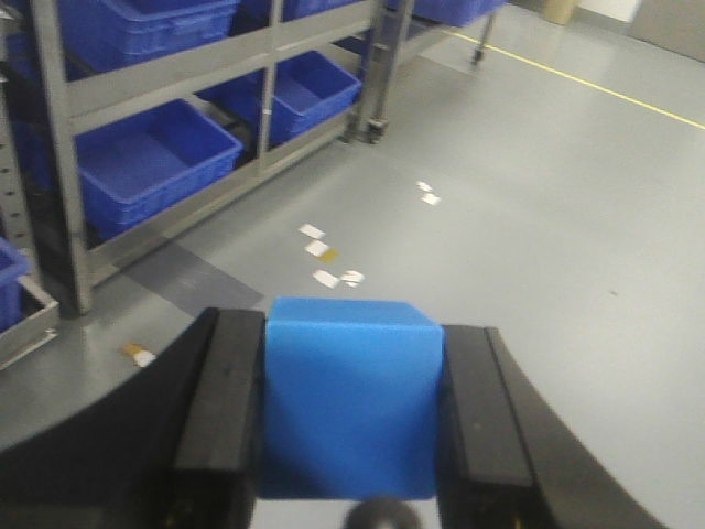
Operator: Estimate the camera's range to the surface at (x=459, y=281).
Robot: About 1.64 meters
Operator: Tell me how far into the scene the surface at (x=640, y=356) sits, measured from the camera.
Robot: About 1.49 meters
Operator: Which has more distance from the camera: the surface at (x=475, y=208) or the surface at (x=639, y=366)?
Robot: The surface at (x=475, y=208)
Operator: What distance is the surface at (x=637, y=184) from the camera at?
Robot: About 2.28 meters
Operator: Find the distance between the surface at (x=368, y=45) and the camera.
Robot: About 1.98 meters
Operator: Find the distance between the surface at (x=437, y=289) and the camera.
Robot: About 1.59 meters
